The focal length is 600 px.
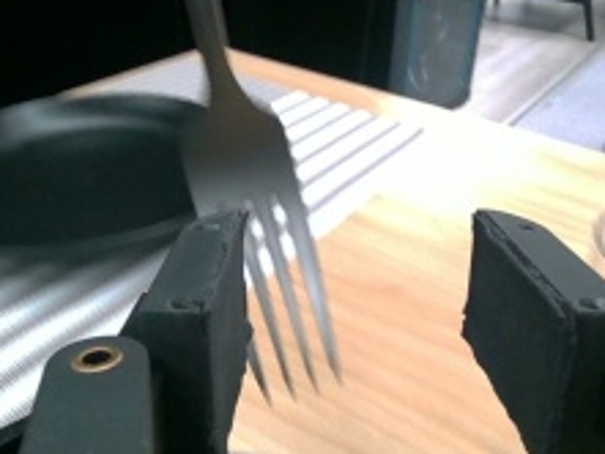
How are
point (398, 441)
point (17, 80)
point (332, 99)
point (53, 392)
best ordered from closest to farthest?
point (53, 392) → point (398, 441) → point (332, 99) → point (17, 80)

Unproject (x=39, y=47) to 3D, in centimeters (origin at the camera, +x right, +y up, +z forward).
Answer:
(-53.8, 36.8, 121.6)

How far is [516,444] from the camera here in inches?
9.45

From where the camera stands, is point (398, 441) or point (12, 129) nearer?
point (398, 441)

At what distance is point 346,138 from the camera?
1.553 ft

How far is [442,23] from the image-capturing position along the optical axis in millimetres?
1768

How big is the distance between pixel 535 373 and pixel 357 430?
7.02 inches

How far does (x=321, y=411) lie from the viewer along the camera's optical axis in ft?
0.829

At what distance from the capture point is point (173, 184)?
1.290ft

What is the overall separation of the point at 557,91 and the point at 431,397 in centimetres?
243.1

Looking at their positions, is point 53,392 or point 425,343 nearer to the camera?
point 53,392

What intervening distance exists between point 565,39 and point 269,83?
9.557 feet

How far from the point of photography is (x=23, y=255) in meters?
0.296

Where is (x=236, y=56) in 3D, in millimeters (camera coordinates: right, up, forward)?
(-71, 186, 644)

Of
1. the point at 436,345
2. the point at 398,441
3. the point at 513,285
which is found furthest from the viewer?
the point at 436,345

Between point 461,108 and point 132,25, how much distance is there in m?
1.303

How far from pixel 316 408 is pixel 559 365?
0.632 feet

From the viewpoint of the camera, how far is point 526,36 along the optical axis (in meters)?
3.021

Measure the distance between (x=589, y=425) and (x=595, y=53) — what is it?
10.534 ft

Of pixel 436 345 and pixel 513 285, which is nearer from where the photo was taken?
pixel 513 285

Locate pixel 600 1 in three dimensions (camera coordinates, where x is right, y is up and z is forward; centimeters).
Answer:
(168.7, 127.7, 330.6)

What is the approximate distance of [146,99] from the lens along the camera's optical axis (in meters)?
0.464

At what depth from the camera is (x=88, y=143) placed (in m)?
0.438
